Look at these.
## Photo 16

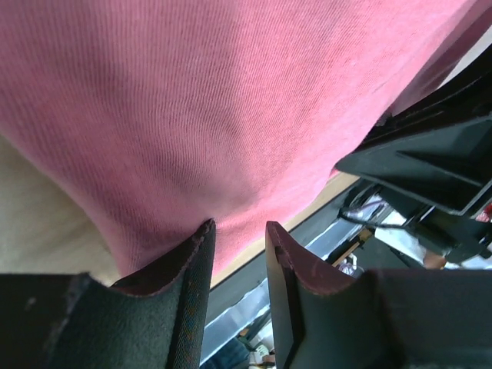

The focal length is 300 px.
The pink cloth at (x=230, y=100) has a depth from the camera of 92 mm.
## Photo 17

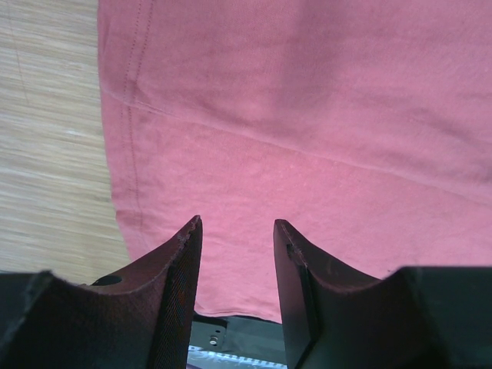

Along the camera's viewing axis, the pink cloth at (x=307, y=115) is 192 mm out.
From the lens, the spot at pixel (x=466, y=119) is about 183 mm away.
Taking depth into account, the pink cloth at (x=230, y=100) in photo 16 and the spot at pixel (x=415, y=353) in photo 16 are 78 mm apart.
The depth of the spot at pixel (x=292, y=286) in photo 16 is 73 mm.
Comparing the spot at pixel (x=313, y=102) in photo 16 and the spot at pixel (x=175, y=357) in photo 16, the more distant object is the spot at pixel (x=313, y=102) in photo 16.
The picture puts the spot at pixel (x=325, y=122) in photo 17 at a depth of 194 mm.
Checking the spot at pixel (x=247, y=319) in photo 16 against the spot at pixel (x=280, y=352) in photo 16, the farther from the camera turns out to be the spot at pixel (x=247, y=319) in photo 16.
